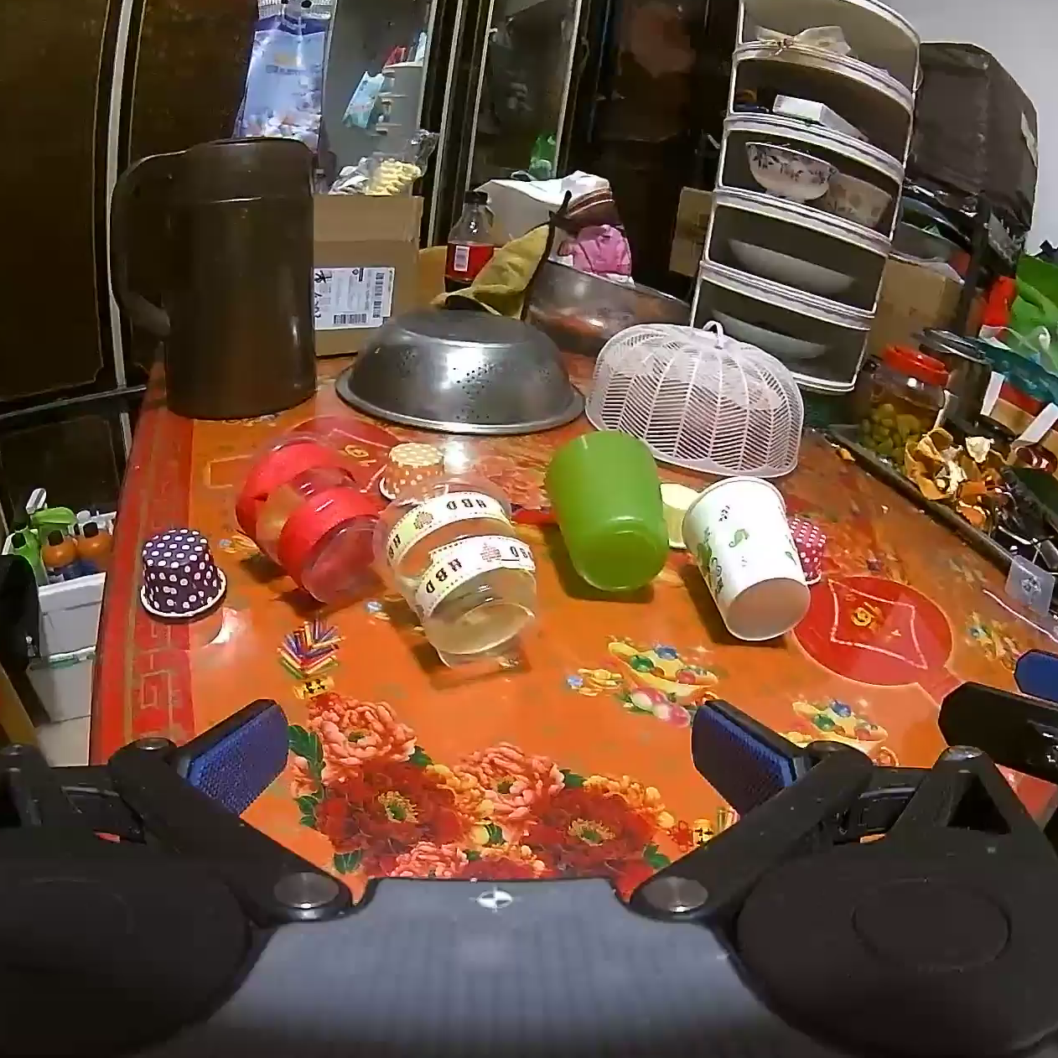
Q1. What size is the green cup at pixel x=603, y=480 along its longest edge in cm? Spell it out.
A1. ten centimetres

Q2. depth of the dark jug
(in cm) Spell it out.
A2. forty-four centimetres

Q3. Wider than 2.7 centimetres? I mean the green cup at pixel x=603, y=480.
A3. yep

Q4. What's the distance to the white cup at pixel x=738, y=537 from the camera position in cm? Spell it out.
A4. thirty-four centimetres

